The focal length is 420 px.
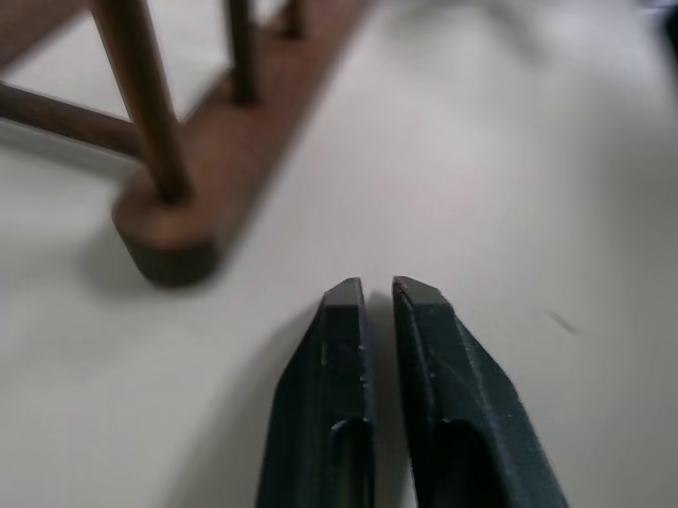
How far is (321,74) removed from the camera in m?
0.143

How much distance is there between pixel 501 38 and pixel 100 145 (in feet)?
0.580

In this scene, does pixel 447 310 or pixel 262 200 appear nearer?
pixel 447 310

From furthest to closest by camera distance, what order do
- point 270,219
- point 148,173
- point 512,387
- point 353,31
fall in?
point 353,31 → point 270,219 → point 148,173 → point 512,387

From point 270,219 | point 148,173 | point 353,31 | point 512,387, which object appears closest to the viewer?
point 512,387

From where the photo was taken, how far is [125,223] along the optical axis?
3.64 inches

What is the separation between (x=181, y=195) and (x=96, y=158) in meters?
0.037

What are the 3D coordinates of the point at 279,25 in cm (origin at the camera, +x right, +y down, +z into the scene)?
(-2.0, -7.9, 14.1)

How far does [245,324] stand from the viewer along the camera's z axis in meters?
0.100

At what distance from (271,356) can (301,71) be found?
9.1cm

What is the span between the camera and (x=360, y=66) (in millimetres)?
161

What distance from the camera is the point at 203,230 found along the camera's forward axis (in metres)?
0.093

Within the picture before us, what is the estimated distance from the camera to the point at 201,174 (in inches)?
3.96

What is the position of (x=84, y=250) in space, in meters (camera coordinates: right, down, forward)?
(-0.065, -0.002, 0.107)

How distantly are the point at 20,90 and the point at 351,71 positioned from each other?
0.106 meters

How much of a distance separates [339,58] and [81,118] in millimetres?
93

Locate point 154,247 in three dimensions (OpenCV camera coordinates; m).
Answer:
(-0.040, -0.002, 0.091)

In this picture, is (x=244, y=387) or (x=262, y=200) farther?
(x=262, y=200)

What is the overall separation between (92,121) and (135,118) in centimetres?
4.7

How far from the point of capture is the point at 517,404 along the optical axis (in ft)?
0.211

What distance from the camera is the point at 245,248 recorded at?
11.4 centimetres

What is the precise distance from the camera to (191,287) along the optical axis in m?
0.104
